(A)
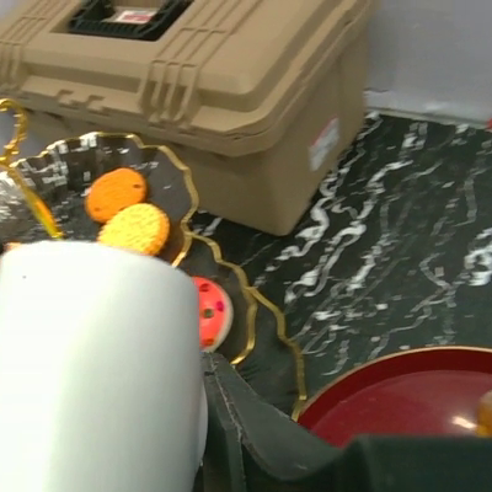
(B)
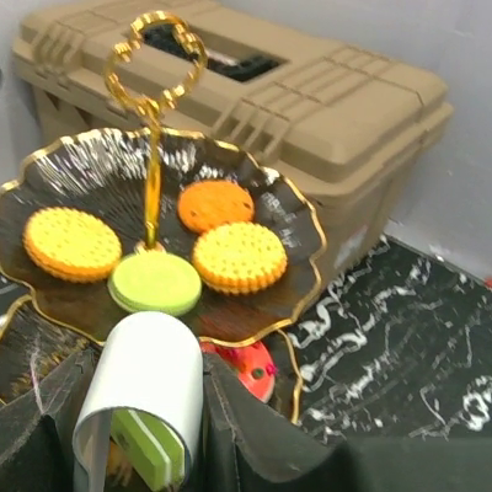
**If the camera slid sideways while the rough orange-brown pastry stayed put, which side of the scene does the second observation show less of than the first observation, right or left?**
right

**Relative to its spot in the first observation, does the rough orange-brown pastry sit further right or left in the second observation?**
right

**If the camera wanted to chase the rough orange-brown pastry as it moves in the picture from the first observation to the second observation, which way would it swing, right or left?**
right

